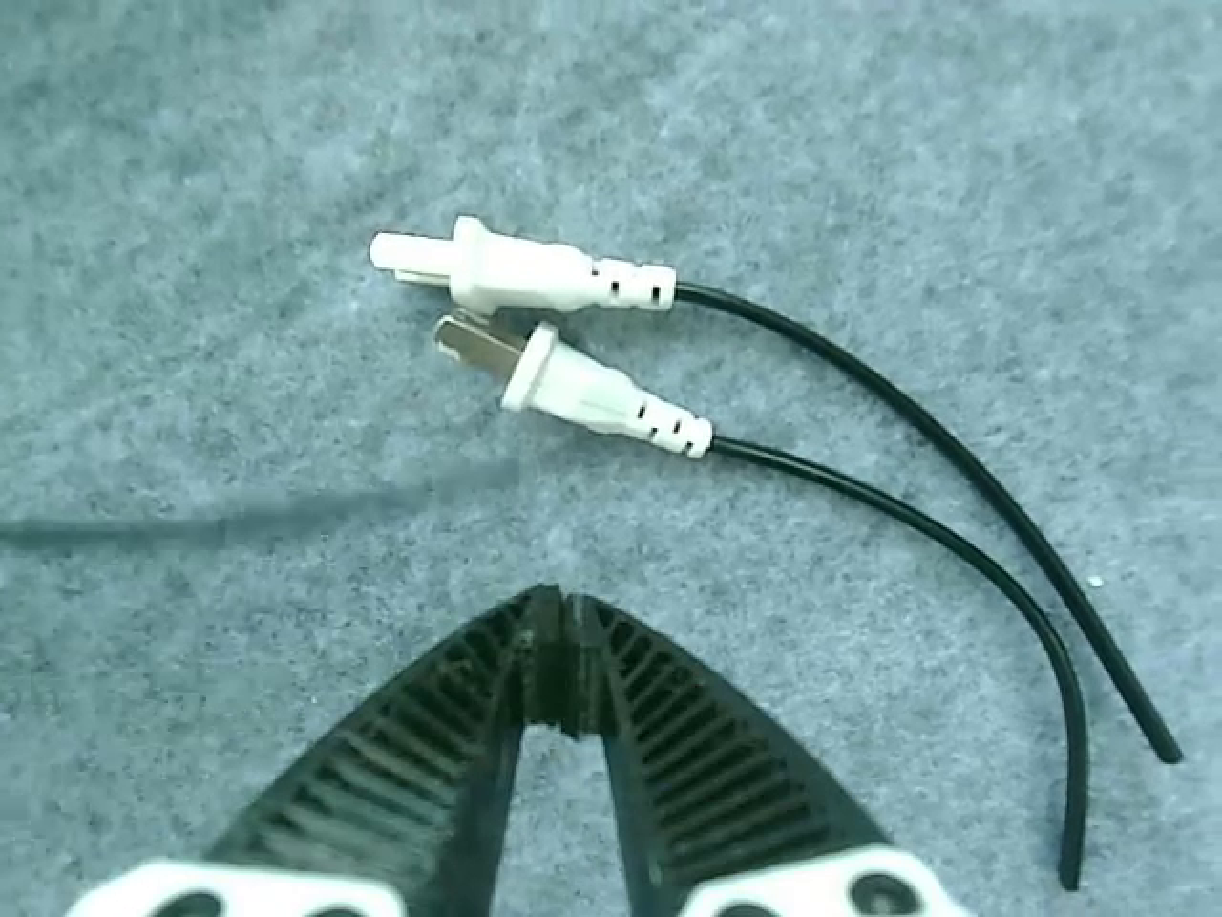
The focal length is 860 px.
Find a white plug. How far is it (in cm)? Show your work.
Position in the image: (489, 268)
Edges: (372, 239), (642, 309)
Span in the image = √((642 − 372)² + (309 − 239)²) = 279 px
Real span ≈ 4.8 cm
Depth = focal length × real span / span in the image = 860 × 4.8 / 279 = 14.8 cm
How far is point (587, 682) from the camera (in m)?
0.12
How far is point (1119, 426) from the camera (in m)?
0.15
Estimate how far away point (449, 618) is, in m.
0.17
